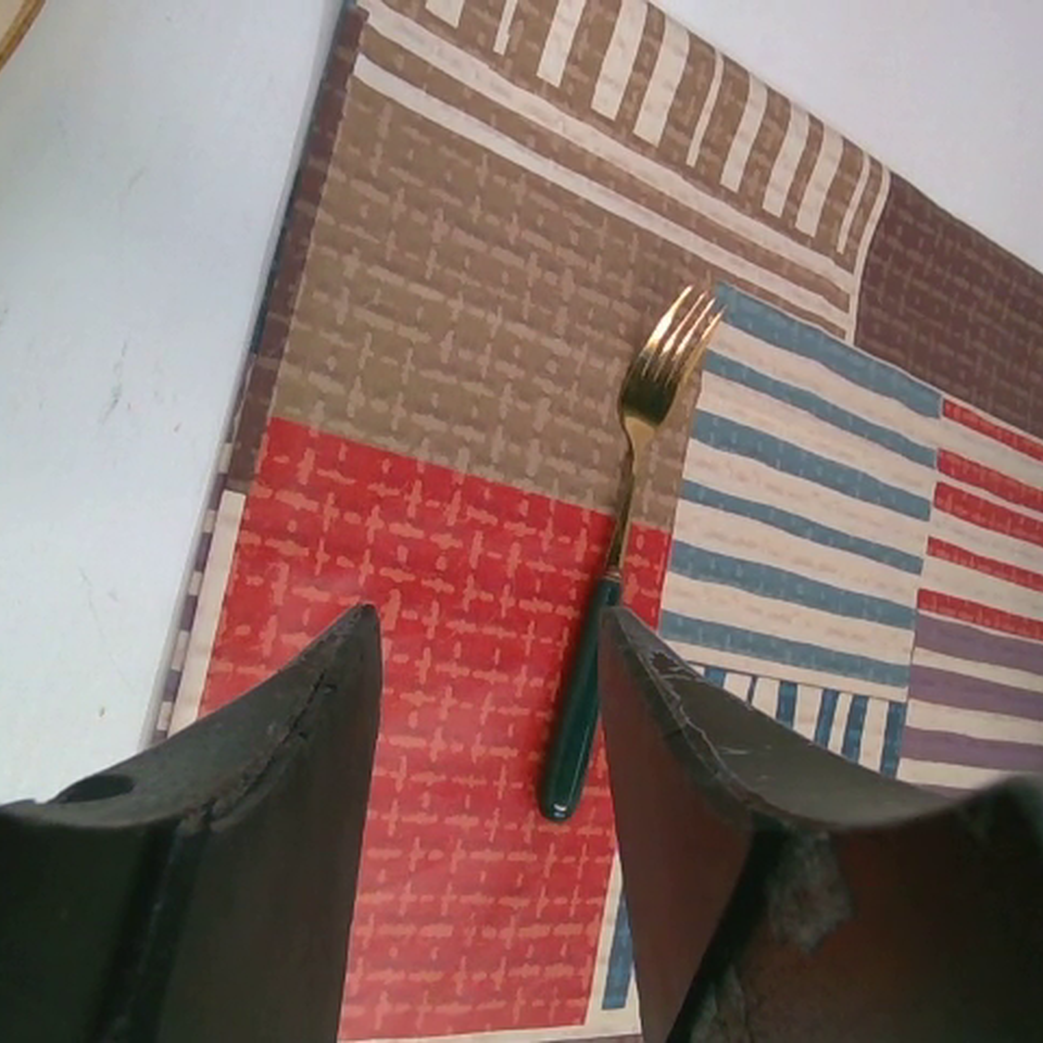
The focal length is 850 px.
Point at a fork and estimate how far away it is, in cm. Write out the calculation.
Location: (670, 357)
Edges: (539, 800), (690, 287)
Apparent span = sqrt((690 - 539)^2 + (800 - 287)^2) = 535 px
Physical span: about 19.7 cm
Distance = focal length * physical span / apparent span = 850 * 19.7 / 535 = 31.3 cm
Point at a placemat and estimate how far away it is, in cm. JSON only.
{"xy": [881, 548], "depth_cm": 37.8}
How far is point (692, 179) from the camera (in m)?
0.33
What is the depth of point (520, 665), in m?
0.29
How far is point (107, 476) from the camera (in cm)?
22.6
